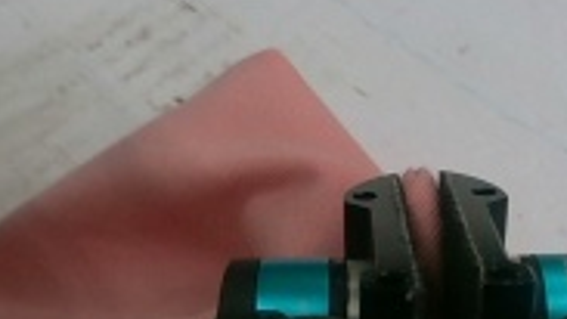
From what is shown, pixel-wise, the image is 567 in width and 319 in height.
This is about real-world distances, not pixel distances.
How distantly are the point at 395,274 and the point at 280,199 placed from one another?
3.41 inches

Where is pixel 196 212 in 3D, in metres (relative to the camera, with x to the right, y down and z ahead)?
(-0.021, 0.013, 0.169)

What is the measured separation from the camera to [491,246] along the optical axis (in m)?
0.085

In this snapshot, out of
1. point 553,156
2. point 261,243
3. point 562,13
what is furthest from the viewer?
point 562,13

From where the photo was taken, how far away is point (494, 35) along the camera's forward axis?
232mm

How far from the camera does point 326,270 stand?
0.086 meters

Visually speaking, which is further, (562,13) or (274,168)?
(562,13)

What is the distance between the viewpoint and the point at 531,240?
0.182m

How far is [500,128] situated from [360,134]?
0.044 m

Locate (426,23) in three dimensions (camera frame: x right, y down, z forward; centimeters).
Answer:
(5.1, -4.7, 24.0)

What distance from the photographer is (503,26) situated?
0.769ft

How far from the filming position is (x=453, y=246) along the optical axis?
9.1cm

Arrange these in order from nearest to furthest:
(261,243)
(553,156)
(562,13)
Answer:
(261,243), (553,156), (562,13)

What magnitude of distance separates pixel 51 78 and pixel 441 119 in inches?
5.20

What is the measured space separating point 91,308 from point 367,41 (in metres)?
0.129

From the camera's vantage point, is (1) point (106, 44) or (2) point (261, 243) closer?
(2) point (261, 243)

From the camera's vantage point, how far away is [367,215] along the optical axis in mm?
99

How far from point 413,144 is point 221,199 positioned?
7.0 cm

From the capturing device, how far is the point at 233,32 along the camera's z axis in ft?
0.809

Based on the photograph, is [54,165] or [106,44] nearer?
[54,165]

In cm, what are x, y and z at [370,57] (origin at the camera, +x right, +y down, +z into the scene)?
(3.0, -3.4, 23.2)

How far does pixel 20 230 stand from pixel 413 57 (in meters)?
0.134

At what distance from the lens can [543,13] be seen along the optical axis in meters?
0.236
